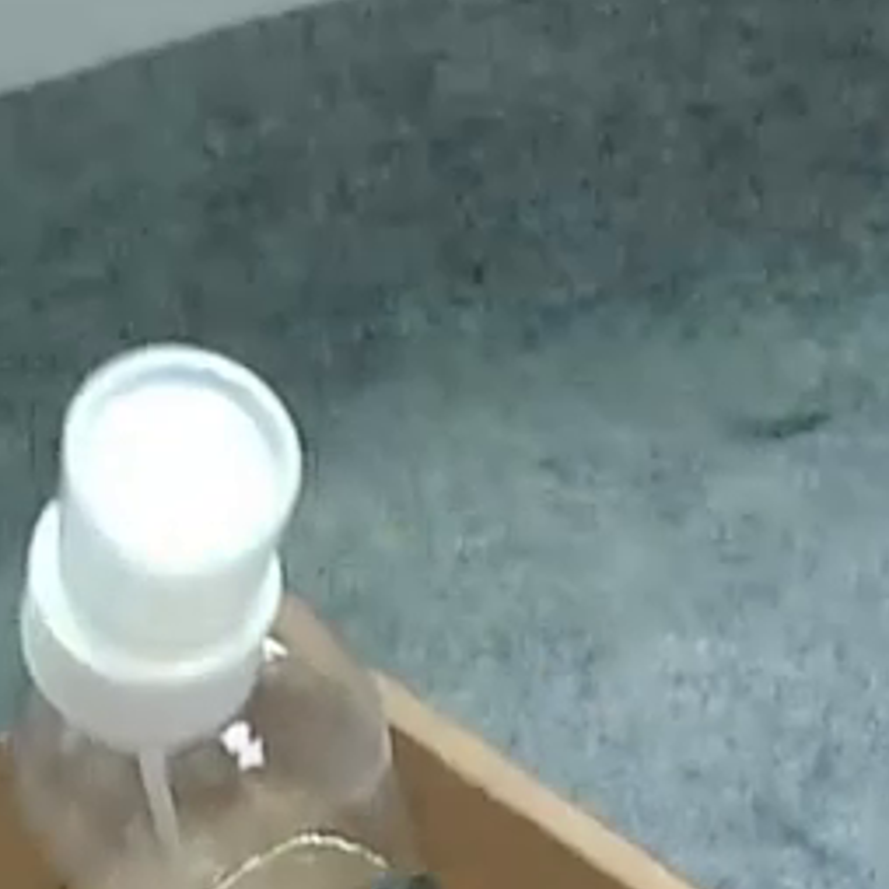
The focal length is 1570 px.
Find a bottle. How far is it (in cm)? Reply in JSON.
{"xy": [201, 740], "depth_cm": 16.2}
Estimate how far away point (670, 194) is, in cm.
32.8
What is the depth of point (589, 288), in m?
0.316
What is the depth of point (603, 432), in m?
0.300
